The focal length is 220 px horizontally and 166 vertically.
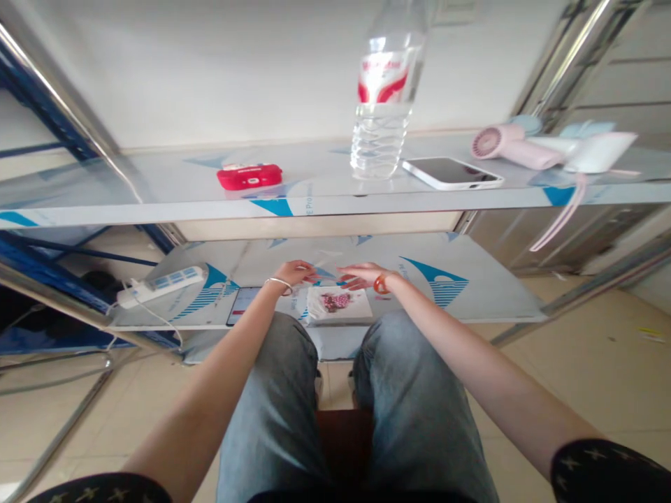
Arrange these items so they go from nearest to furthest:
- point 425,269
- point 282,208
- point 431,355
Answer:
point 282,208 → point 431,355 → point 425,269

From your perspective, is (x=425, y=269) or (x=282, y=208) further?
(x=425, y=269)

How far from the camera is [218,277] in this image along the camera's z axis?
72.0 centimetres

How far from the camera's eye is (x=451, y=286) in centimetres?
68.3

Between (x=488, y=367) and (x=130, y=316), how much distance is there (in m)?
0.807

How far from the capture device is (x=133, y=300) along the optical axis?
58.4cm

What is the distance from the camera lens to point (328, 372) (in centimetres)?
89.8

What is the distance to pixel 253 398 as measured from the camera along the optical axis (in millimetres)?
293

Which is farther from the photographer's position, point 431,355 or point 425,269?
point 425,269

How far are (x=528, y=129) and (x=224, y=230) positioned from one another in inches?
38.99

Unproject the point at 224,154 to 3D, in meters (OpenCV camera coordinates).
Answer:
(-0.261, -0.302, 0.504)

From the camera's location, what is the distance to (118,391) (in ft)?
2.692

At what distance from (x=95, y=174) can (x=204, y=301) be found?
581mm

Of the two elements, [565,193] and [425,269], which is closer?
[565,193]

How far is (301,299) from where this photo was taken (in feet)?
2.115

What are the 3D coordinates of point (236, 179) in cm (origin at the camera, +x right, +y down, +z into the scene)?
(-13.2, -12.8, 28.7)

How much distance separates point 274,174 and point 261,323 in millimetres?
284

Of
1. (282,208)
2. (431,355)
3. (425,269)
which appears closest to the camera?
(282,208)

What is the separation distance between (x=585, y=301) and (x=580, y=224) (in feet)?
3.392

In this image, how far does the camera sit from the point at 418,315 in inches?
13.68

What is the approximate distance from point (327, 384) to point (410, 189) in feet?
3.170

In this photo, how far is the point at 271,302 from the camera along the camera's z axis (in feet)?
1.124

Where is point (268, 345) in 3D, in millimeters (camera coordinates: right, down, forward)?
(-100, 185, 320)
